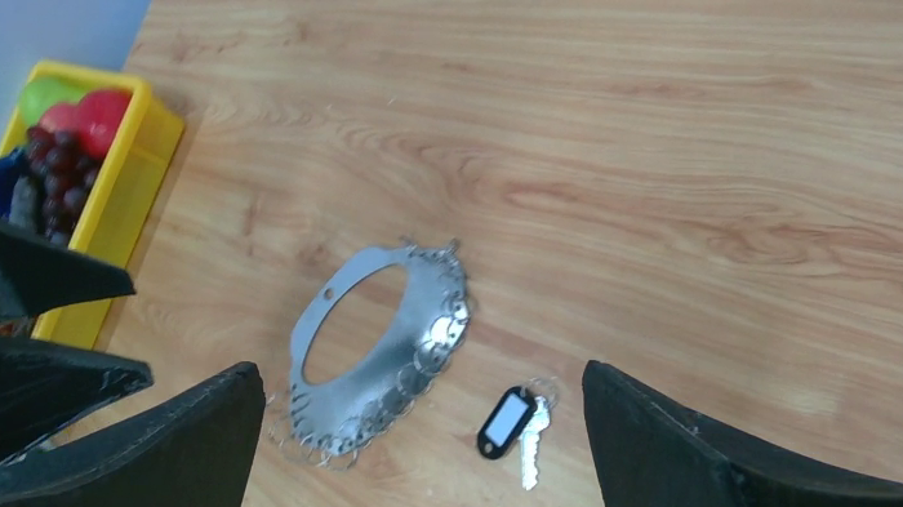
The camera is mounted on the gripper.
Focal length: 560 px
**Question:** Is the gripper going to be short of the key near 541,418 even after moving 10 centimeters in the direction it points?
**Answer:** no

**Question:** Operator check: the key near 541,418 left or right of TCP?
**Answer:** right

